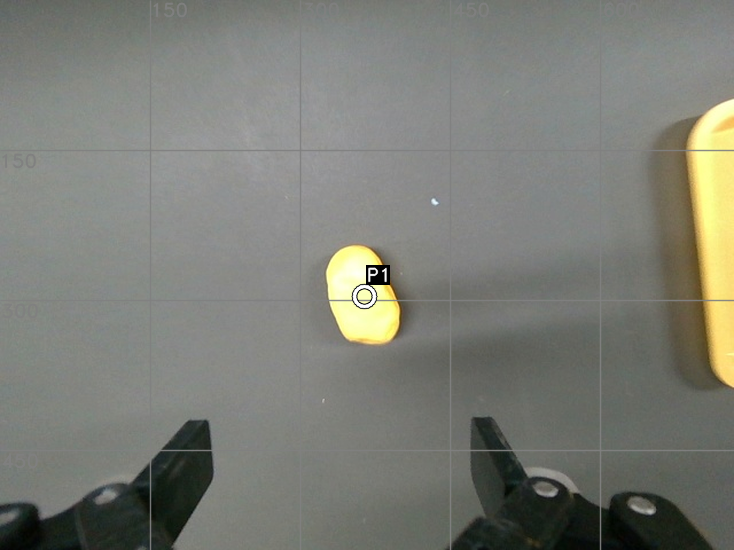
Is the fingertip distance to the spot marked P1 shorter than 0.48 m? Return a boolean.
True

